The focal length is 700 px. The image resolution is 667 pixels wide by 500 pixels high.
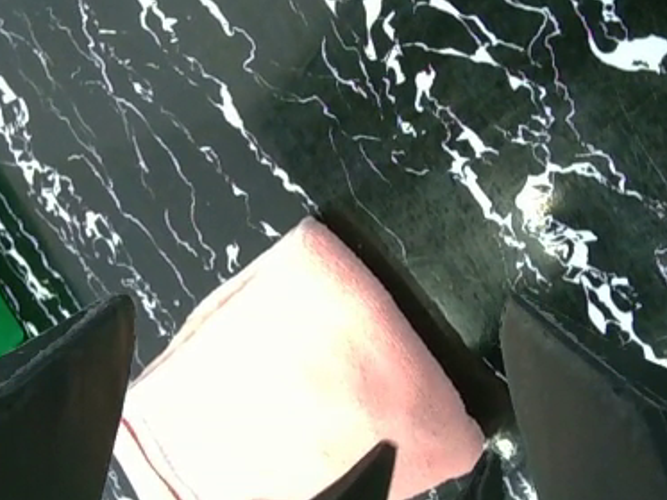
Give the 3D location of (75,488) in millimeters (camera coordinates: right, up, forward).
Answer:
(-42, -39, 115)

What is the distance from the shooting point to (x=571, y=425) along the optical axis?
110 millimetres

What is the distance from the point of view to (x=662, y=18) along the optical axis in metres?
0.283

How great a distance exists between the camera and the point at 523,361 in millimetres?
135

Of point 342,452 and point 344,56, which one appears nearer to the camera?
point 344,56

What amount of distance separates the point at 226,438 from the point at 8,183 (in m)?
0.304

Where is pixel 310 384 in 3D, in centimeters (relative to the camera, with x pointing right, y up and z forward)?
(-1.5, -8.5, 44.7)

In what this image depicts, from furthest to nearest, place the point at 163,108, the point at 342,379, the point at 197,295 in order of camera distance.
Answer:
the point at 197,295 → the point at 163,108 → the point at 342,379

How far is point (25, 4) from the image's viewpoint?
0.516m

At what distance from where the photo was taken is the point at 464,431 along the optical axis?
1.271 feet

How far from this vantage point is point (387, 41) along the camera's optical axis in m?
0.357

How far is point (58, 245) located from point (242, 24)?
29.7cm

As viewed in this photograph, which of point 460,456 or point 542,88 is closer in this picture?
point 542,88

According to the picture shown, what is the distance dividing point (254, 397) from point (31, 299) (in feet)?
0.972

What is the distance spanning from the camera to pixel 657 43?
0.288 metres

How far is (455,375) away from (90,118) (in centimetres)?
32.3

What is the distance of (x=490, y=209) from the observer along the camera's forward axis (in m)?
0.358

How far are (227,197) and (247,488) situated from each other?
22.1cm

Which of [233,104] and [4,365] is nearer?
[4,365]

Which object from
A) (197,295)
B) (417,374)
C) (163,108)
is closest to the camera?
(417,374)

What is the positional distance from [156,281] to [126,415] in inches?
5.13

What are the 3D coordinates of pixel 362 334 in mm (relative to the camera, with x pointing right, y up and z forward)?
(16, -49, 405)

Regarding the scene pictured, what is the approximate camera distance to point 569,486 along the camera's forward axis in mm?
111
